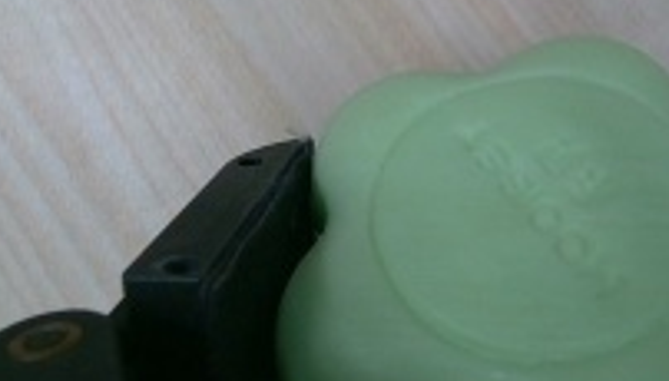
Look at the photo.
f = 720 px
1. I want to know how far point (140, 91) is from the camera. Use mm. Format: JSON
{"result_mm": 146}
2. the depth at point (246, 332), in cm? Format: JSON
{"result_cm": 7.4}
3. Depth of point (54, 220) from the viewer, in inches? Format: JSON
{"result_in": 5.8}
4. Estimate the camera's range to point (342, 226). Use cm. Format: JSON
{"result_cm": 7.7}
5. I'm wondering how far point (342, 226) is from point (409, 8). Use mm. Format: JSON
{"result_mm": 73}
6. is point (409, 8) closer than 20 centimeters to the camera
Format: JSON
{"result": true}
